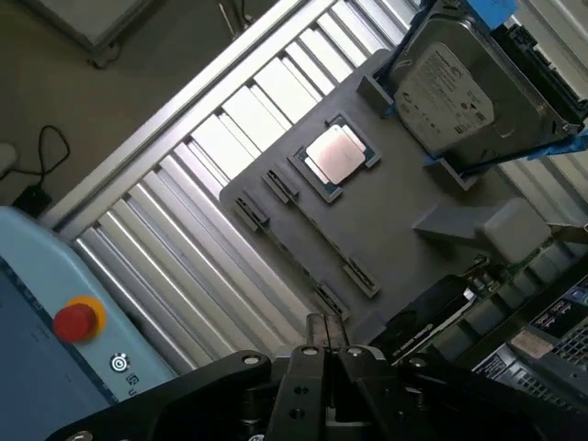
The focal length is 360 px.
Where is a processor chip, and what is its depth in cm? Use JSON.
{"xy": [335, 153], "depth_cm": 31.6}
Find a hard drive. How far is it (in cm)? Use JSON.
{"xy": [480, 96], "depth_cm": 21.3}
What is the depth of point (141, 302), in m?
0.348
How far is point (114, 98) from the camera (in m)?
1.150
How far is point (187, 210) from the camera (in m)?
0.345
